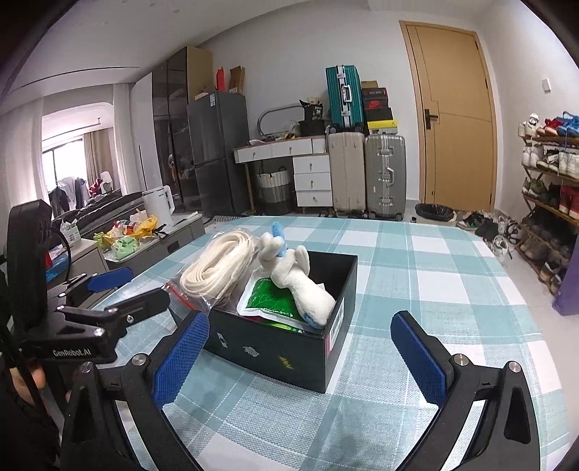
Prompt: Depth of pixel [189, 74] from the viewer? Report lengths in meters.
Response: 1.775 m

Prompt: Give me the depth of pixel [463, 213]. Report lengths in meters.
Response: 1.801 m

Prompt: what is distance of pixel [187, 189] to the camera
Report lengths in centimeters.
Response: 260.4 cm

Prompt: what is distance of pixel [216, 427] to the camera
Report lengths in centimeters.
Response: 13.0 cm

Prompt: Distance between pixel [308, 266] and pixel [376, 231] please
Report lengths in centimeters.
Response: 33.5 cm

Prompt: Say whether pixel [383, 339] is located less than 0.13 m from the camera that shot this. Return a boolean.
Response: false

